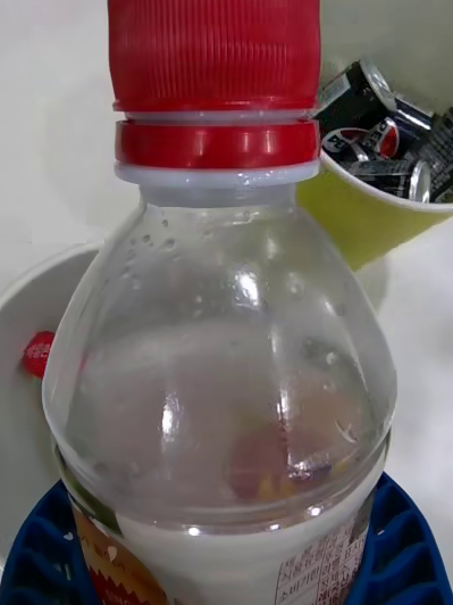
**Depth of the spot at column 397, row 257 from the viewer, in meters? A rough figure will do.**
0.54 m or so.

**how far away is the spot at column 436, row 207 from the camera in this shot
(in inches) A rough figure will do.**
Around 12 in.

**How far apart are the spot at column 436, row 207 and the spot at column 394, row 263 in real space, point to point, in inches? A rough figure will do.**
Best guess: 9 in.

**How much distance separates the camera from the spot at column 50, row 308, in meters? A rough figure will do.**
Approximately 0.29 m.

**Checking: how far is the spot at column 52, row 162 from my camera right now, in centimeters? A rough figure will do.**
52 cm, roughly.

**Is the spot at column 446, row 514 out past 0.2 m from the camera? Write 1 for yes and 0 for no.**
1

